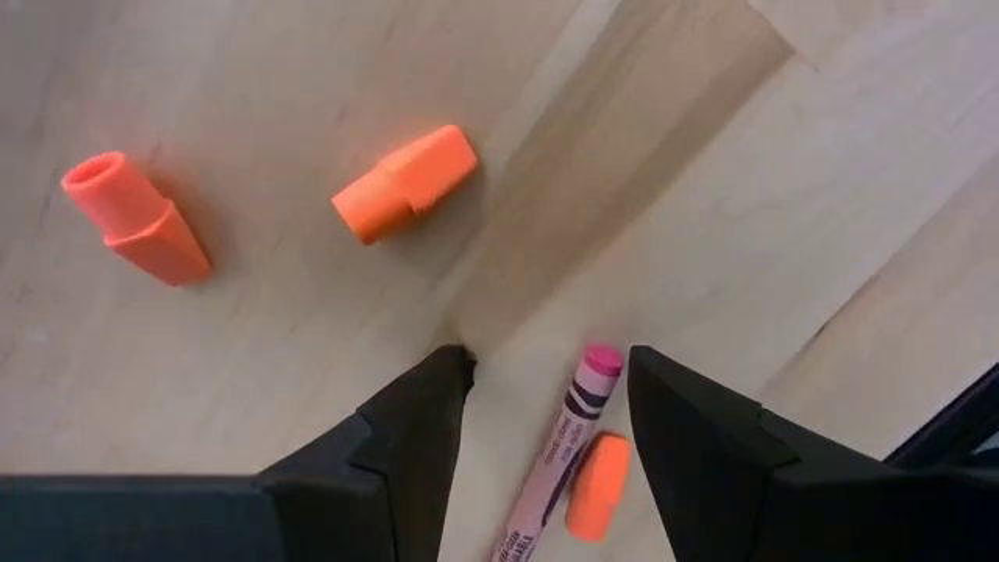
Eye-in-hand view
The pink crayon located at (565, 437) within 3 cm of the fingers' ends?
Yes.
